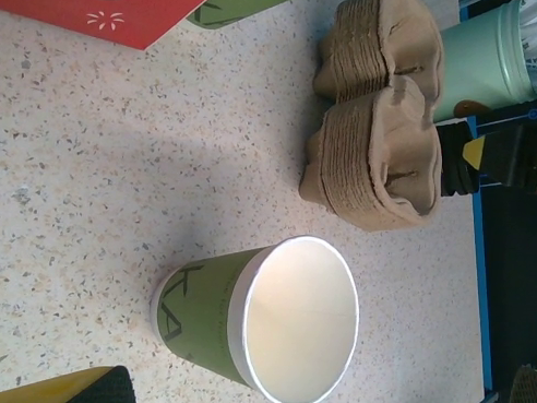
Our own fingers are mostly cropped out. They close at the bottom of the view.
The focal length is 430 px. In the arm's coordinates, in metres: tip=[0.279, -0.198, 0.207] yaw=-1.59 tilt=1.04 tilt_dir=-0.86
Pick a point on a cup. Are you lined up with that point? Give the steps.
Cup: pixel (284, 333)
Spot straight below the gripper: (24, 334)
Error right in the picture ≈ 0.125 m
Error up in the picture ≈ -0.004 m
Picture right, in the arm's axes = (cos(yaw), sin(yaw)) = (cos(-1.59), sin(-1.59)) = (-0.019, -1.000)
Picture up, in the arm's axes = (-sin(yaw), cos(yaw)) = (1.000, -0.019)
Move = error right × picture right + error up × picture up = 0.125 × (-0.019, -1.000) + (-0.004) × (1.000, -0.019) = (-0.006, -0.125) m
New position = tip + move = (0.279, -0.198) + (-0.006, -0.125) = (0.273, -0.323) m
Distance to move = √((-0.006)² + (-0.125)²) = 0.125 m
Lined up (within 0.02 m)? 0.125 ≥ 0.02, so no
